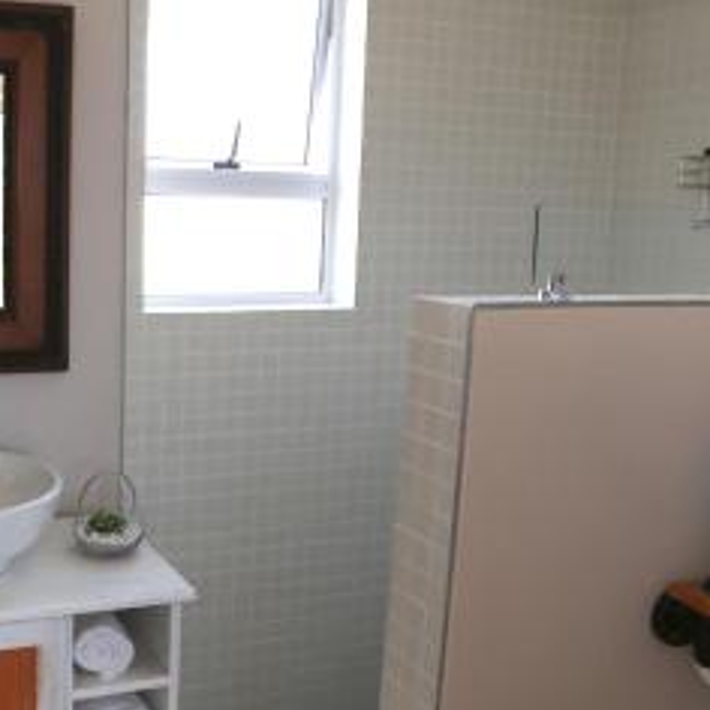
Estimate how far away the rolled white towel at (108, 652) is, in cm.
227.7
